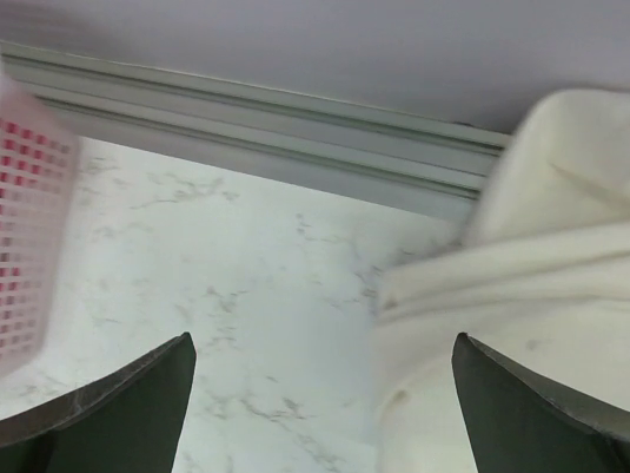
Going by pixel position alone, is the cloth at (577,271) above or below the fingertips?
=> Above
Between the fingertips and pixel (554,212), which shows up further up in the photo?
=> Pixel (554,212)
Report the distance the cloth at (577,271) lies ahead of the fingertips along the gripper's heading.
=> 66 millimeters
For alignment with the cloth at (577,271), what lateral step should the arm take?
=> Right 123 millimeters
